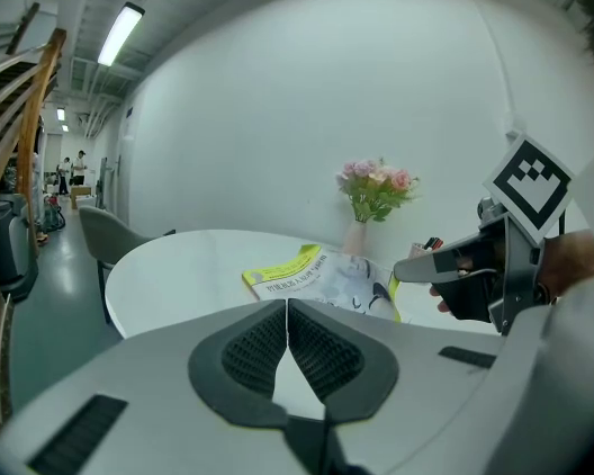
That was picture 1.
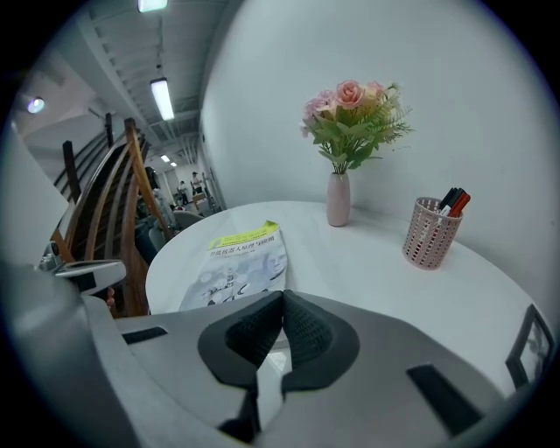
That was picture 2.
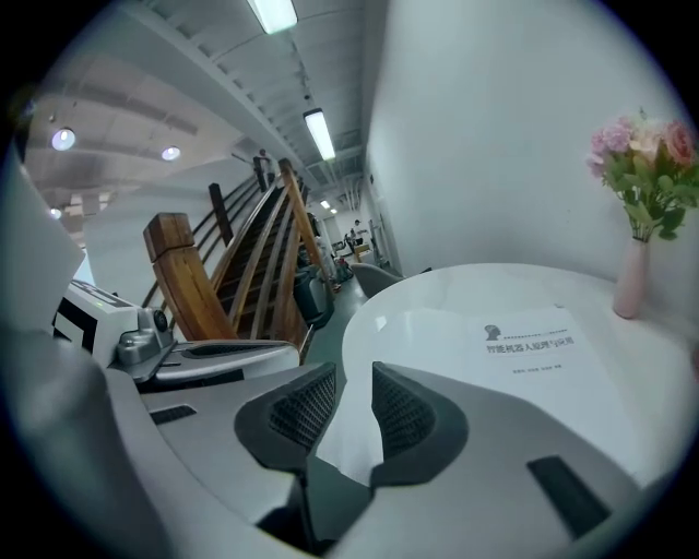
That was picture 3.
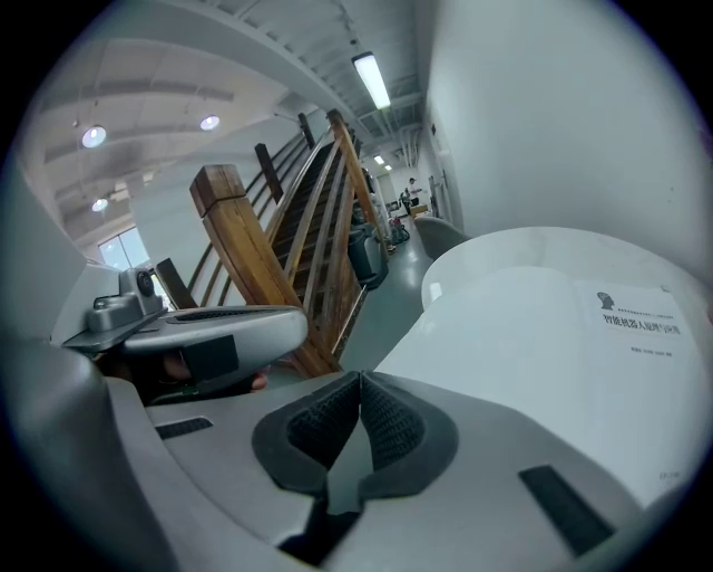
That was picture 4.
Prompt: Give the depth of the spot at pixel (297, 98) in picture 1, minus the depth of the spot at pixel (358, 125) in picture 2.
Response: 438 millimeters.

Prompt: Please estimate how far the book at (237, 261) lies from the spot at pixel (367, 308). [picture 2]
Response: 228 millimeters.

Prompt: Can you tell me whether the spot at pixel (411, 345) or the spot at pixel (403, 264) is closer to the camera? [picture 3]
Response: The spot at pixel (411, 345).

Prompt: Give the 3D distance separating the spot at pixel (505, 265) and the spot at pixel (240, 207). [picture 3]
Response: 4213 millimeters.

